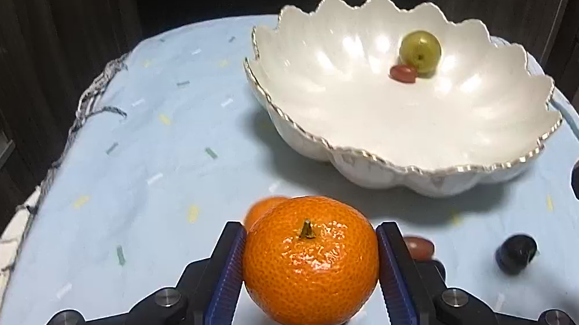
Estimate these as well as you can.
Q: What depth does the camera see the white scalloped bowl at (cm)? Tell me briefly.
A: 32.0 centimeters.
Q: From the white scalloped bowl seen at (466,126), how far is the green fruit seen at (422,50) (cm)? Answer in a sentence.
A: My estimate is 9.8 centimeters.
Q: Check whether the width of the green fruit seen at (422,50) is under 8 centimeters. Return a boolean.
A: true
